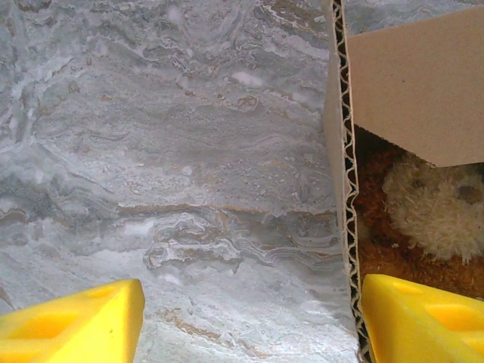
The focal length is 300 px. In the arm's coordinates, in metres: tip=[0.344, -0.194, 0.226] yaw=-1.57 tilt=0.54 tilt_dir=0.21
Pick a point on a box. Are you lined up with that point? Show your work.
Box: at (405, 82)
Spot straight below the gripper: (276, 233)
Error right in the image: about 0.064 m
Error up in the image: about 0.080 m
Image right, in the arm's axes = (cos(yaw), sin(yaw)) = (cos(-1.57), sin(-1.57)) = (0.001, -1.000)
Image up, in the arm's axes = (-sin(yaw), cos(yaw)) = (1.000, 0.001)
Move = error right * image right + error up * image up = 0.064 * (0.001, -1.000) + 0.080 * (1.000, 0.001) = (0.080, -0.064) m
Target = tip + move = (0.344, -0.194) + (0.080, -0.064) = (0.424, -0.258) m
Length of the move = sqrt(0.080^2 + (-0.064)^2) = 0.102 m
Lined up (within 0.02 m)? 0.102 >= 0.02, so no
